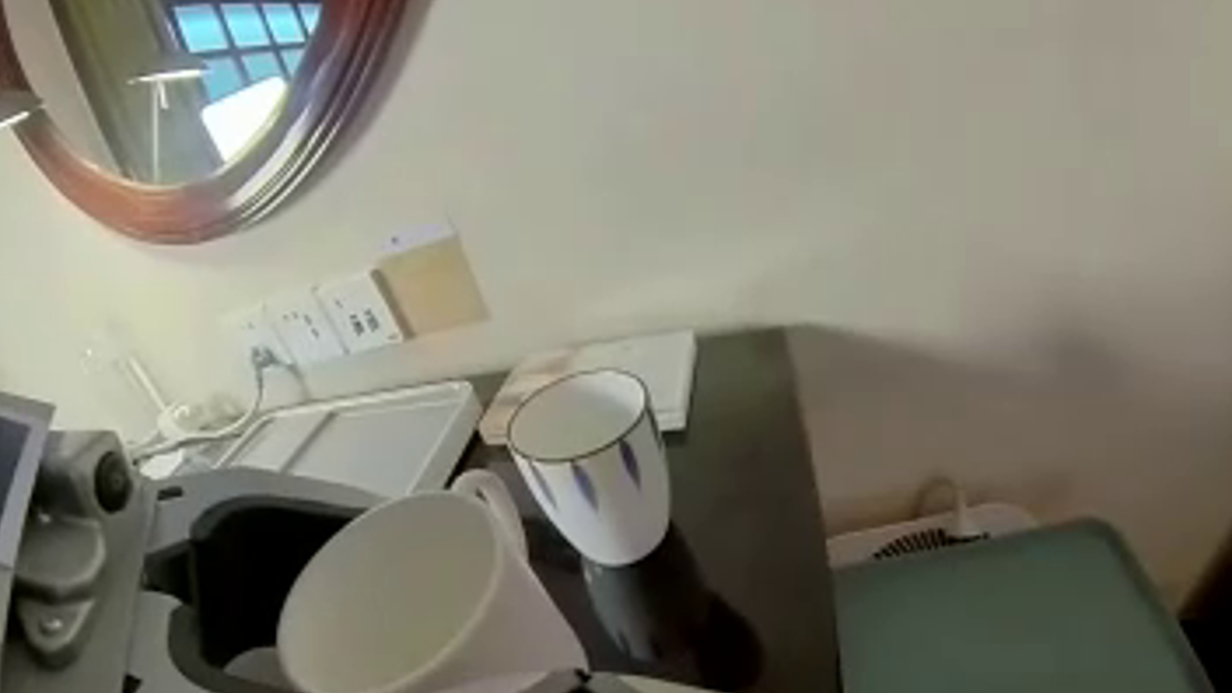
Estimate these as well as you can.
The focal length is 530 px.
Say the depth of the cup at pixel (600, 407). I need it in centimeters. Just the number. 29.6
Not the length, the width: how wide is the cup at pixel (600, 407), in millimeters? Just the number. 67
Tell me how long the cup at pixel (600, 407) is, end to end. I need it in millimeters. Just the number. 108
